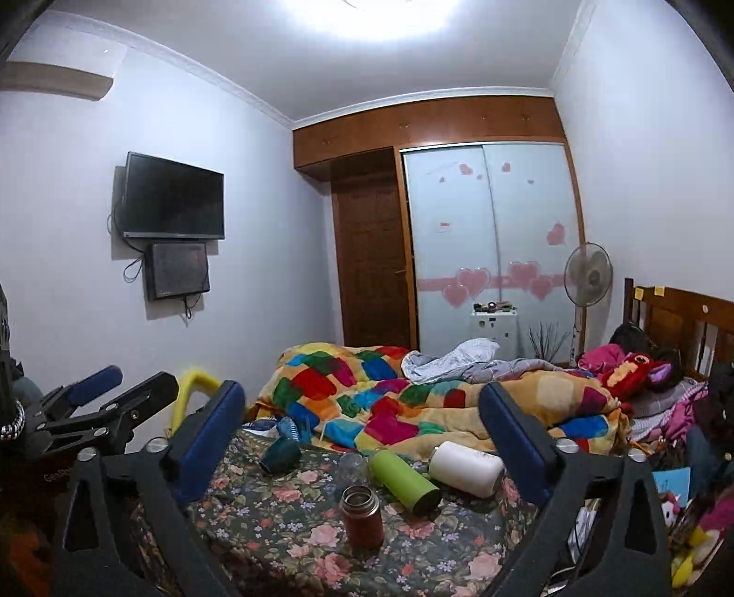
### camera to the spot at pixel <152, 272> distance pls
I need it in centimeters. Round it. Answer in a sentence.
From the lens, the spot at pixel <152, 272> is about 113 centimeters away.

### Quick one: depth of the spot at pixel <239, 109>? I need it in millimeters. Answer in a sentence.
The spot at pixel <239, 109> has a depth from the camera of 1769 millimeters.

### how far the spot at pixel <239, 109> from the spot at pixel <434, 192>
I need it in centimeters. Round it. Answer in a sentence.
distance from the spot at pixel <239, 109> to the spot at pixel <434, 192> is roughly 175 centimeters

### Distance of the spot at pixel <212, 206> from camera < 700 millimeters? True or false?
False.

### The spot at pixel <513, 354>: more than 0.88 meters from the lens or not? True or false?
True.

